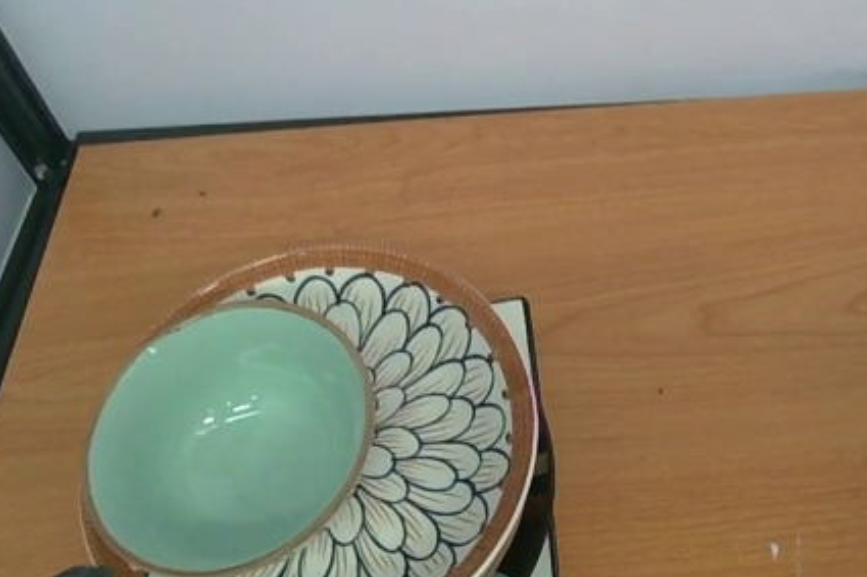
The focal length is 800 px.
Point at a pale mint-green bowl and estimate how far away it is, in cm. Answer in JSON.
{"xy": [233, 431], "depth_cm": 36.3}
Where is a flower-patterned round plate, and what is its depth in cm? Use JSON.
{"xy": [427, 518], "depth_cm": 35.8}
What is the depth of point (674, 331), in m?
0.474
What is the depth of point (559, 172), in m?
0.555
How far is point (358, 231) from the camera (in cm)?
52.9
